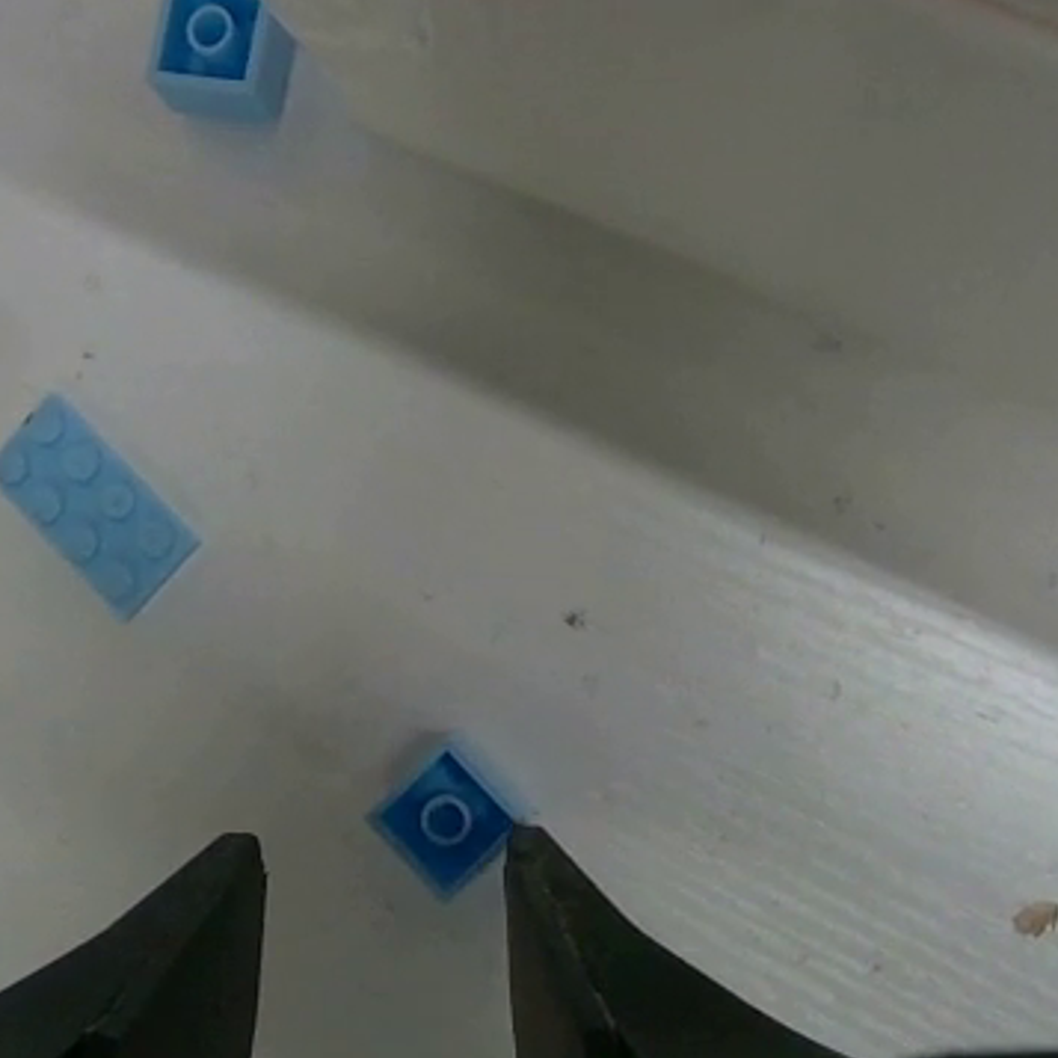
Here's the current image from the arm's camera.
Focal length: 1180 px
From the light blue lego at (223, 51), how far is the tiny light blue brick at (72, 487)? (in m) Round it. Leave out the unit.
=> 0.06
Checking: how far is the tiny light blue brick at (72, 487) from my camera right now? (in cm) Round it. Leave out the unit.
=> 17
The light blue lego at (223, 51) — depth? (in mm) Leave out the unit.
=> 156
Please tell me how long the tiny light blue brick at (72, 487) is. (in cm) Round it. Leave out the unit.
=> 3
